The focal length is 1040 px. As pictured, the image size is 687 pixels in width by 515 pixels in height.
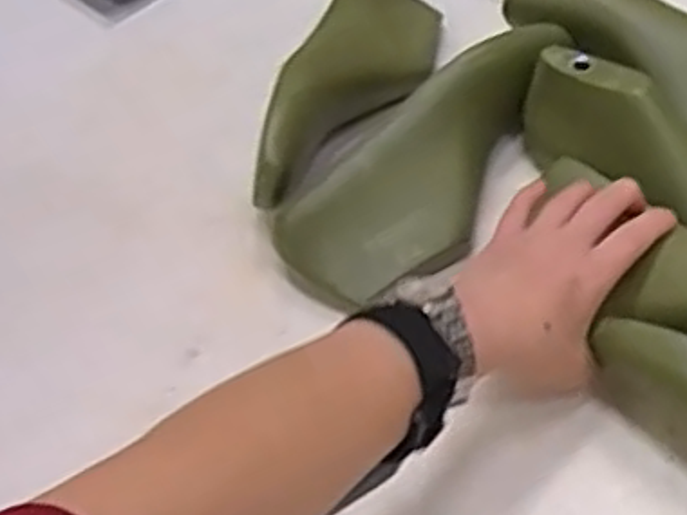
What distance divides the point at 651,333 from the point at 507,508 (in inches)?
4.82

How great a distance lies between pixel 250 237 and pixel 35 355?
5.99 inches

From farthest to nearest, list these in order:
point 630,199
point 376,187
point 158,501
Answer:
1. point 376,187
2. point 630,199
3. point 158,501

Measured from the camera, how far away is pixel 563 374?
21.28 inches

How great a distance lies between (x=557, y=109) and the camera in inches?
26.19

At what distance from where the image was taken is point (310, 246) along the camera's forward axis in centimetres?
65.7

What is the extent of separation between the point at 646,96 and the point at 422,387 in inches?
10.29

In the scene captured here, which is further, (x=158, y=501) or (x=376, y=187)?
(x=376, y=187)

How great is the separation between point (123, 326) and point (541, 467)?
11.31 inches

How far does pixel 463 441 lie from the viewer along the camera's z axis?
1.921ft

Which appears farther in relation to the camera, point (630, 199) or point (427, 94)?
point (427, 94)

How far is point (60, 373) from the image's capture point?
2.292 feet

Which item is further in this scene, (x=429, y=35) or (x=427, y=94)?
(x=429, y=35)

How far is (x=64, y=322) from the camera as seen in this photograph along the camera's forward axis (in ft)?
2.300

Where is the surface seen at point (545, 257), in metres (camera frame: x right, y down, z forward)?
(0.108, 0.000, 0.545)

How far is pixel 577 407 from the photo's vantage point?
58.7 centimetres

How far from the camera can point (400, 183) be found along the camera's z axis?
25.75 inches

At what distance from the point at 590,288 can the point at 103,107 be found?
457mm

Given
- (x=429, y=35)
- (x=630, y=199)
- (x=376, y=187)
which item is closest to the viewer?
(x=630, y=199)

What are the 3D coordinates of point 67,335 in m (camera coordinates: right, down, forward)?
(-0.172, 0.049, 0.700)

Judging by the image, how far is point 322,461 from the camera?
42.0 cm

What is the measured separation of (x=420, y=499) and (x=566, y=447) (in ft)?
0.282

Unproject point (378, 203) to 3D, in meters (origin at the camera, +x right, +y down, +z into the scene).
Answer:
(0.023, -0.034, 0.652)
